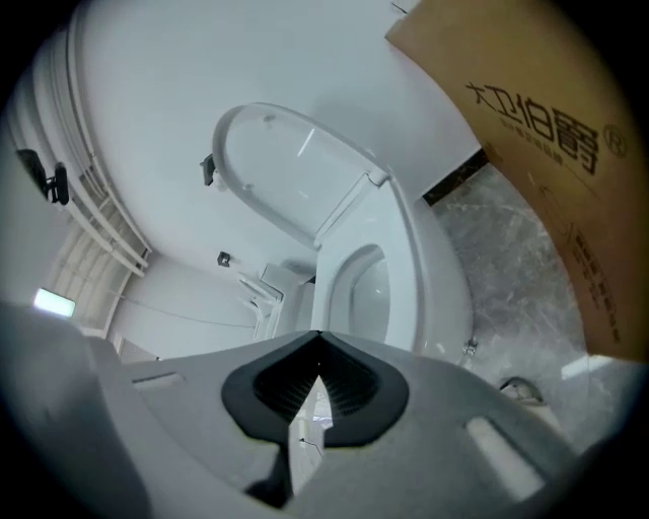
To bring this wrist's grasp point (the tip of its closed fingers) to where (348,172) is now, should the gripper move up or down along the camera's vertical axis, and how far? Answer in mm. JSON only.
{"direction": "up", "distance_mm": 282}

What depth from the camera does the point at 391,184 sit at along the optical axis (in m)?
0.340

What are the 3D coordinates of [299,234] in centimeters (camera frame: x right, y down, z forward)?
(-7.7, -8.2, 57.7)

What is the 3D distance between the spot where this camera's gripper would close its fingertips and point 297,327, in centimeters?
120.8

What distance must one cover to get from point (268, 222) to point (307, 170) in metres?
0.665

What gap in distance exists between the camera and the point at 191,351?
1615 mm

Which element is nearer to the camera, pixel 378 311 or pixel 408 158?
pixel 378 311

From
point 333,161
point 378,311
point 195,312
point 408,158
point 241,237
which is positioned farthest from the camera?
point 195,312

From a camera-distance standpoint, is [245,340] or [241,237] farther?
[245,340]

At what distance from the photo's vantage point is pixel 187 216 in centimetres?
103.5

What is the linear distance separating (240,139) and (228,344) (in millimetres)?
2568

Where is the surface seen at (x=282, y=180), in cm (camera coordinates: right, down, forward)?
(-12.7, -25.6, 48.1)

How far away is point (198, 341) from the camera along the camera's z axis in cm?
172.9

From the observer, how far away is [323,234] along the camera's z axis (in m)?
0.551

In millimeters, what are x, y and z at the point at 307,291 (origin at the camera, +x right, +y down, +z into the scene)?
(-108, 317, 1343)

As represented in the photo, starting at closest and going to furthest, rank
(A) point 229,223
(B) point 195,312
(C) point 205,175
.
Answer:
(C) point 205,175 → (A) point 229,223 → (B) point 195,312

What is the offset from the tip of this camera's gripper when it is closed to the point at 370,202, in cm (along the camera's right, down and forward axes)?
(14.5, -19.9, 28.3)

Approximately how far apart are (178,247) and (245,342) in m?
1.670

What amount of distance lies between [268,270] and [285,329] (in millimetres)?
492

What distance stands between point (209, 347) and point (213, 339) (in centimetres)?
14.0

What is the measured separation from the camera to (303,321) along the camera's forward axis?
1.215 metres

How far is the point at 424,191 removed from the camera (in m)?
0.642

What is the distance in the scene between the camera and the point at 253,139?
385mm

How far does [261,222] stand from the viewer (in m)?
1.020

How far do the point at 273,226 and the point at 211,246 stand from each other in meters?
0.895

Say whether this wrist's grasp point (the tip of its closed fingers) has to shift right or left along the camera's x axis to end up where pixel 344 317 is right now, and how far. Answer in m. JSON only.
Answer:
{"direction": "right", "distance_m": 0.083}

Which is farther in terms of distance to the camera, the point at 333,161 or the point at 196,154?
the point at 196,154
